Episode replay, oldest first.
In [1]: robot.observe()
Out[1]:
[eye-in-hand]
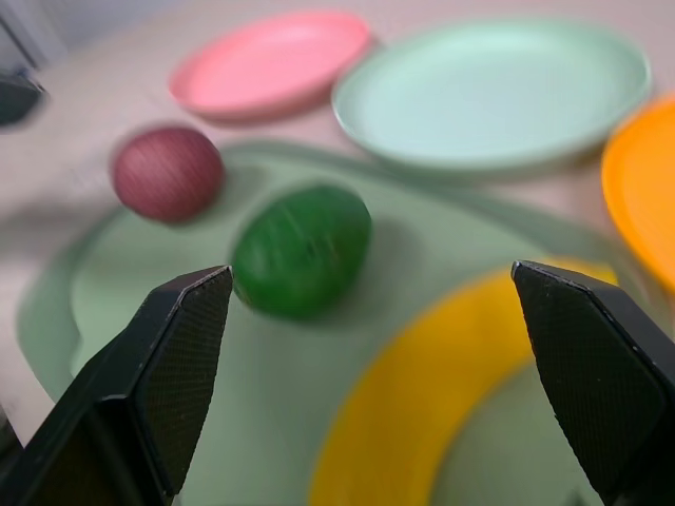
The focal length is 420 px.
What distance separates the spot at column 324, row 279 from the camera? ~0.165 meters
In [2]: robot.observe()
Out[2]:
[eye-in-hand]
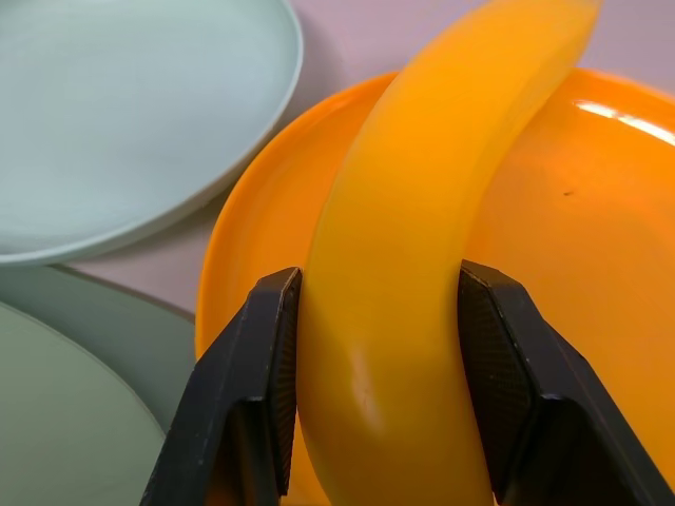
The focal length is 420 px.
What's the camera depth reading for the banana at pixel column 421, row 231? ~0.085 meters
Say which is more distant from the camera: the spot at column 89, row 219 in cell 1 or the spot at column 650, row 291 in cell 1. The spot at column 89, row 219 in cell 1
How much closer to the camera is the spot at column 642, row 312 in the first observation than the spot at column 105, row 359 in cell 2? 0.071 meters
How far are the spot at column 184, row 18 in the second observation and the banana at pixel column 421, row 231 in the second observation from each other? ~0.215 meters
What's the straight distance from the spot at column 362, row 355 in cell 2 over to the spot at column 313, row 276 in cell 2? ~0.019 meters
